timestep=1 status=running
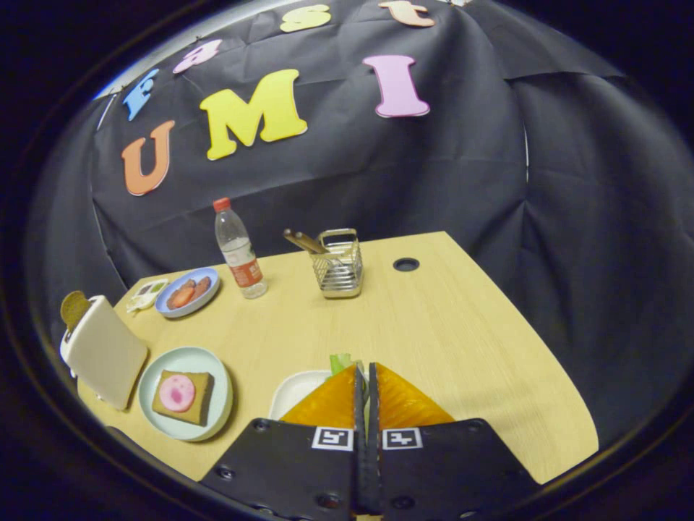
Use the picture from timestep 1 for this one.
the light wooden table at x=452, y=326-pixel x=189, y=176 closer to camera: The light wooden table at x=452, y=326.
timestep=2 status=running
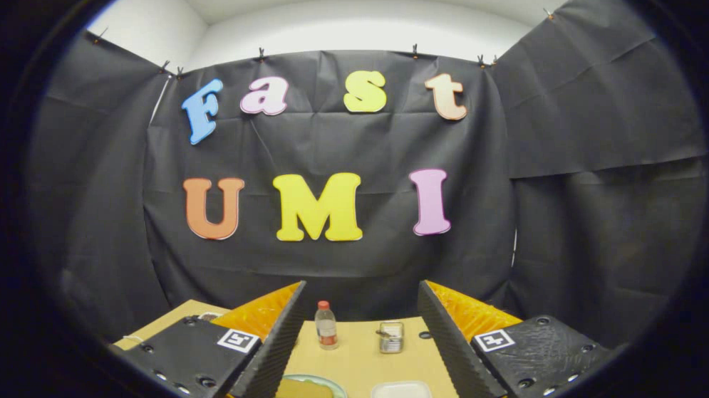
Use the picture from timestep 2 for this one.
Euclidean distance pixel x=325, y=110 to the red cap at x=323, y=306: 86 cm.
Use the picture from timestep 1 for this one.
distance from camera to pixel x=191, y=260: 77 cm.
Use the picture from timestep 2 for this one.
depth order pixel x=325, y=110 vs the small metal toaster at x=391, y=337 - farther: Pixel x=325, y=110.
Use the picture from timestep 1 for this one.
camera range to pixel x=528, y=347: 22 cm.
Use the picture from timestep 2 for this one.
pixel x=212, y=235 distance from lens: 88 cm.
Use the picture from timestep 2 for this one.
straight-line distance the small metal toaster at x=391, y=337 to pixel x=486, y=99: 121 cm.
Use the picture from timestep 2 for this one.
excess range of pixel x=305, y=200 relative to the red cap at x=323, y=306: 35 cm.
